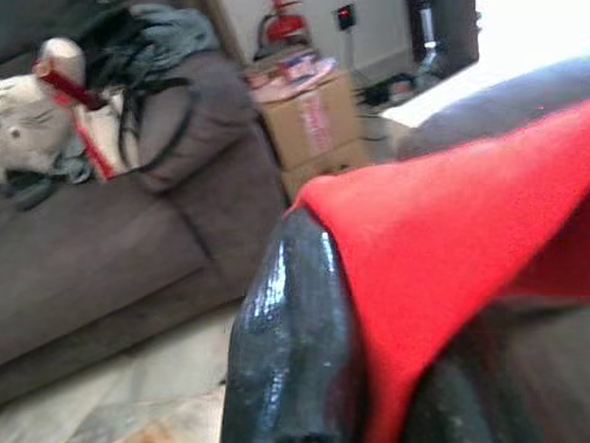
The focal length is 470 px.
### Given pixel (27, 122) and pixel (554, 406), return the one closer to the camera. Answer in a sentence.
Out of pixel (27, 122) and pixel (554, 406), closest to the camera is pixel (554, 406).

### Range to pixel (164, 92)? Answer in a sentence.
The distance between the lens and pixel (164, 92) is 39.8 inches.

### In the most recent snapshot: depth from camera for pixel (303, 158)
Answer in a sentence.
The z-distance from the camera to pixel (303, 158) is 47.3 inches.

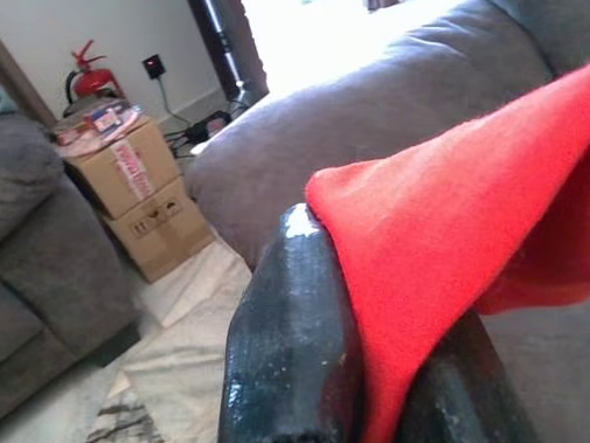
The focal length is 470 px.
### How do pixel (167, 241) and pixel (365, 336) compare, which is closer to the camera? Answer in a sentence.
Between pixel (167, 241) and pixel (365, 336), the one closer to the camera is pixel (365, 336).

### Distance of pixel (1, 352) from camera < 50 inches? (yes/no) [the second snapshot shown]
yes

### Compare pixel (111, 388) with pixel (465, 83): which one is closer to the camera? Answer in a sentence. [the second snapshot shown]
Between pixel (111, 388) and pixel (465, 83), the one that comes first in depth is pixel (465, 83).

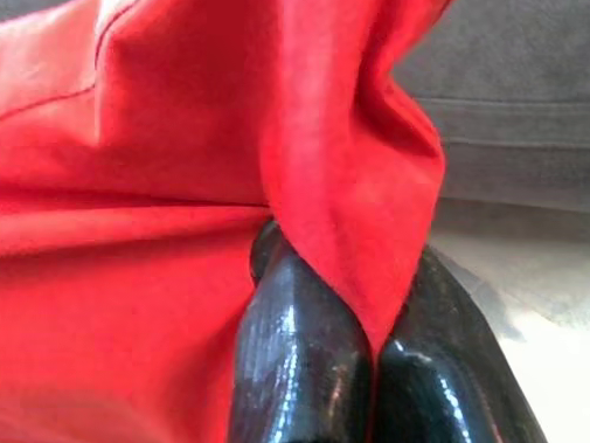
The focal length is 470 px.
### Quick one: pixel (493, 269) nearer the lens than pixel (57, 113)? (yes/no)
no

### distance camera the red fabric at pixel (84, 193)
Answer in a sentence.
Looking through the camera, the red fabric at pixel (84, 193) is about 3.8 inches away.

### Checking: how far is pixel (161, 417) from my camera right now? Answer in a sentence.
The picture puts pixel (161, 417) at a depth of 3.7 inches.

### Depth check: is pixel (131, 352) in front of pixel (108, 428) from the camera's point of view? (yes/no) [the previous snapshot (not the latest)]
no

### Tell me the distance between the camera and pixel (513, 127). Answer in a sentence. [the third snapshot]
Seen from the camera, pixel (513, 127) lies at a depth of 14.7 inches.

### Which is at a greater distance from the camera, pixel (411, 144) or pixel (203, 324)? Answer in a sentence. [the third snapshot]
Of pixel (411, 144) and pixel (203, 324), the one sitting further away is pixel (203, 324).

